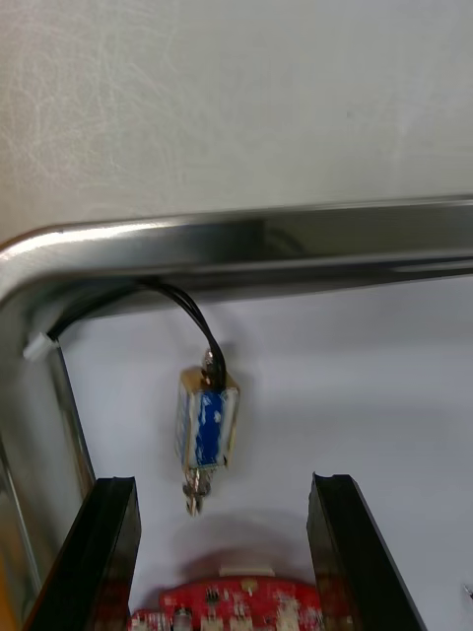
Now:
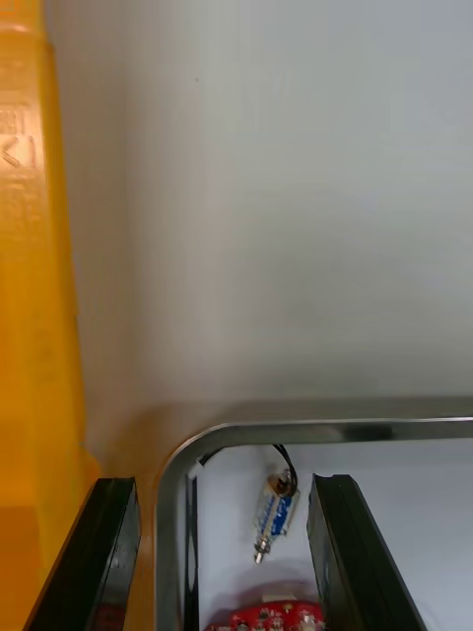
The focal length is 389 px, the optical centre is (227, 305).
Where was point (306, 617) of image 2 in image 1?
[285, 602]
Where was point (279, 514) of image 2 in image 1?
[203, 424]
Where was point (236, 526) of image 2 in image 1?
[153, 457]
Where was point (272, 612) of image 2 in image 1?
[226, 593]
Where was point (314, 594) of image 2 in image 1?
[306, 565]
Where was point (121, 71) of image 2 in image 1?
out of view
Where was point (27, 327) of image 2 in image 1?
out of view
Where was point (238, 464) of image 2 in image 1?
[135, 348]
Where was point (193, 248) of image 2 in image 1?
out of view
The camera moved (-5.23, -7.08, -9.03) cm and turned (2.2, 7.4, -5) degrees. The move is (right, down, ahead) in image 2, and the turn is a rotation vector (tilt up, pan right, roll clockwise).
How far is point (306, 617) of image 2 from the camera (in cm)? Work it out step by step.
In image 1: (285, 602)
Lens distortion: too large to triangulate
Depth ≈ 22.4 cm
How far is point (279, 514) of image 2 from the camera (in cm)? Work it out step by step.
In image 1: (203, 424)
Lens distortion: small
With the camera's turn undone = (203, 424) rotated by (-2.2, -7.4, 5) degrees = (140, 438)
Shift in x = 140 − 279 = -139 px
Pixels from centre = 140 − 227 = -87 px
Depth = (focal length × move right − pixels from centre × move ahead) ÷ shift = (389 × (-5.23) − (-87) × (-9.03)) ÷ (-139) = (-2034.47 − 785.61) ÷ (-139) = -2820.08 ÷ (-139) = 20.3 cm
